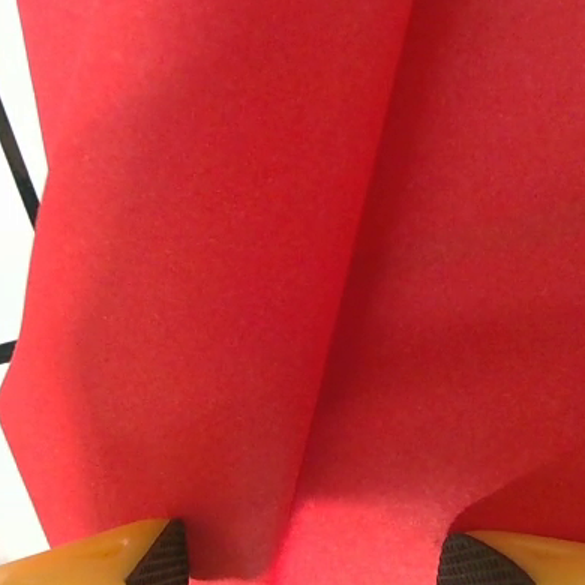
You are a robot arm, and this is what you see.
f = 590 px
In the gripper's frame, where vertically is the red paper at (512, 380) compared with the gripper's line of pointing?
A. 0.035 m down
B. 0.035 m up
B. 0.035 m up
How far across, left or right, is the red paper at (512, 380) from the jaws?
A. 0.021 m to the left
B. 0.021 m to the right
B. 0.021 m to the right
